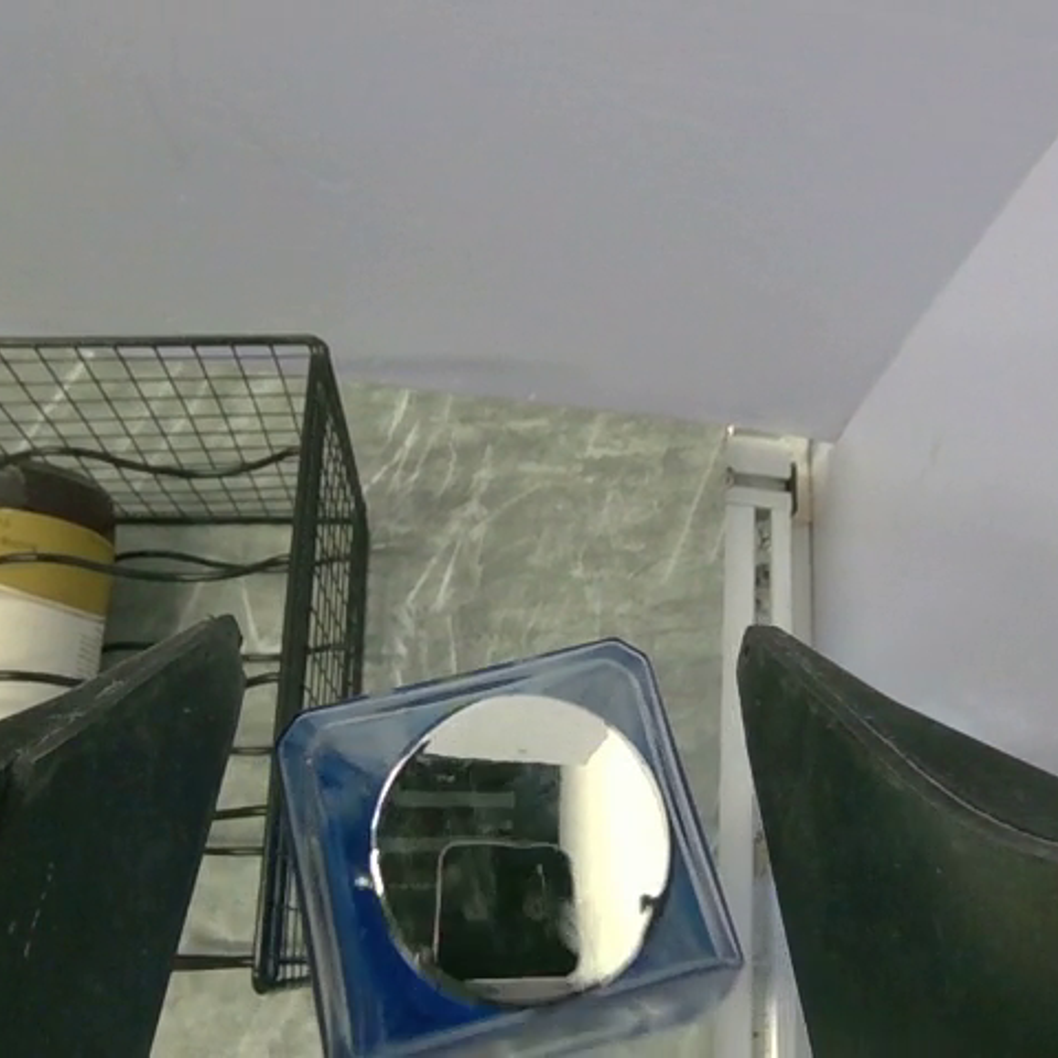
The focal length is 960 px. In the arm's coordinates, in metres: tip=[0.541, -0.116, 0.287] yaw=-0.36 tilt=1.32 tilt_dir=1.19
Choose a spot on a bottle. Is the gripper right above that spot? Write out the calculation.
Bottle: pixel (7, 618)
Going straight down, the gripper lands at: (474, 855)
Error right in the image ≈ -0.172 m
Error up in the image ≈ 0.072 m
Image right, in the arm's axes = (cos(yaw), sin(yaw)) = (cos(-0.36), sin(-0.36)) = (0.936, -0.352)
Image up, in the arm's axes = (-sin(yaw), cos(yaw)) = (0.352, 0.936)
Move = error right × image right + error up × image up = -0.172 × (0.936, -0.352) + 0.072 × (0.352, 0.936) = (-0.136, 0.128) m
Goal = tip + move = (0.541, -0.116) + (-0.136, 0.128) = (0.405, 0.012) m
Length of the move = √((-0.136)² + 0.128²) = 0.187 m
Lined up (within 0.02 m)? 0.187 ≥ 0.02, so no
